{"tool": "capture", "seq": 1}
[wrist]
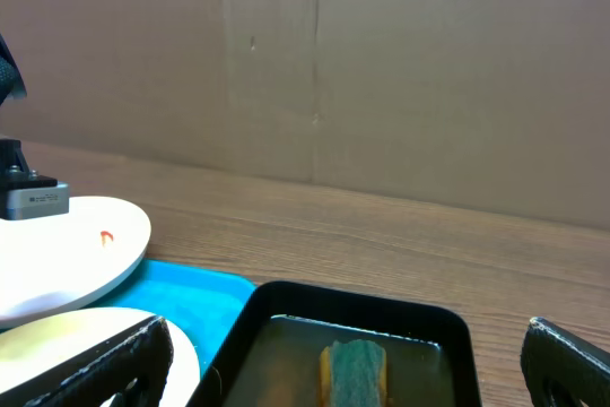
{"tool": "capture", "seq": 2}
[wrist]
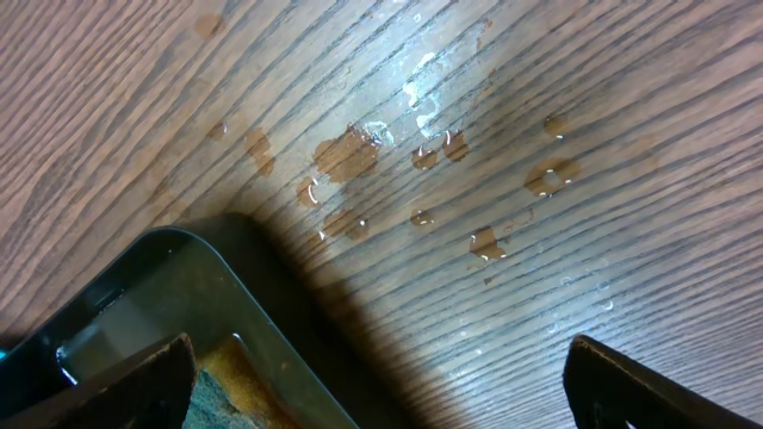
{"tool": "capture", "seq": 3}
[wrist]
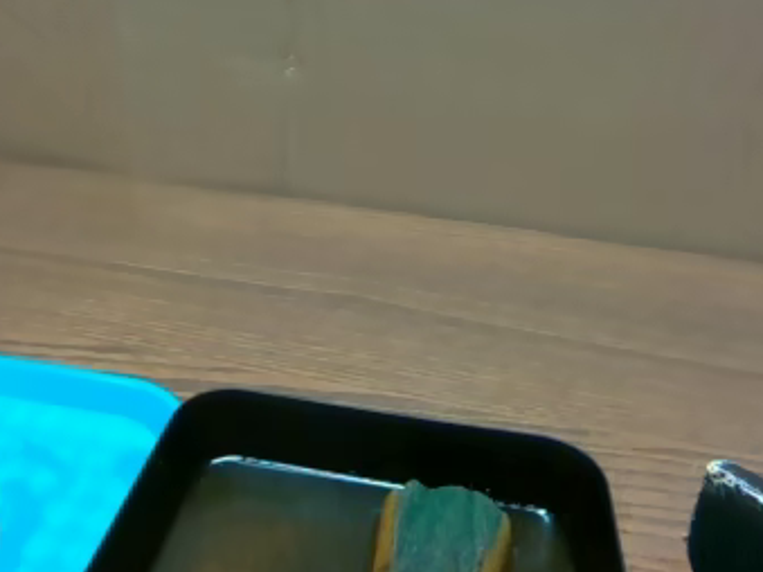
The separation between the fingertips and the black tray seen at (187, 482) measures 257 mm.
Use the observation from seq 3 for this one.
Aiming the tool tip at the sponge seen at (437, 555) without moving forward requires 36 mm right and 152 mm down.
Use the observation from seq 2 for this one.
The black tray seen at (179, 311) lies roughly 158 mm from the fingertips.
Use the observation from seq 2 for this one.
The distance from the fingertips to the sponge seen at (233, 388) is 133 mm.
